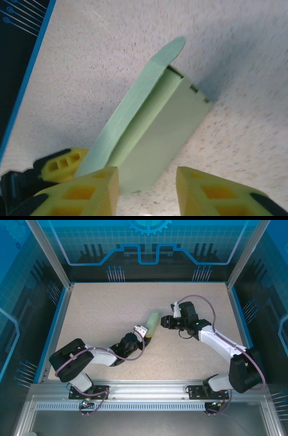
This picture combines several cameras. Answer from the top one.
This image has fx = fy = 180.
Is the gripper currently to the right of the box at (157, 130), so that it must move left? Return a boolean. false
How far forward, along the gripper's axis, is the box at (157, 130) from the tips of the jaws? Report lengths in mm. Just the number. 71
